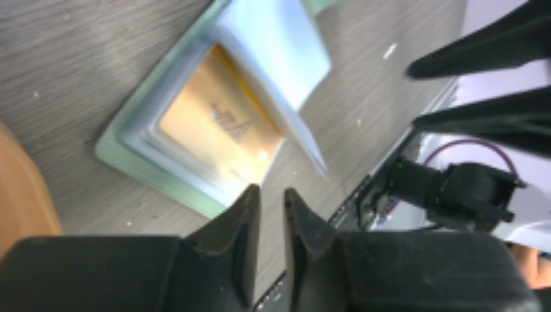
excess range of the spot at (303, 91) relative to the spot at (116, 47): 0.088 m
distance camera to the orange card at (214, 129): 0.153 m
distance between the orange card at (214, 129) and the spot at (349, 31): 0.169 m
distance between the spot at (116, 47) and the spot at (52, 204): 0.076 m
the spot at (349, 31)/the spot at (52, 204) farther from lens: The spot at (349, 31)
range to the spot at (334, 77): 0.255 m
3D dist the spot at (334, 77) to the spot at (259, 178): 0.125 m
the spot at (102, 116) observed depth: 0.129 m
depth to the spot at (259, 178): 0.193 m
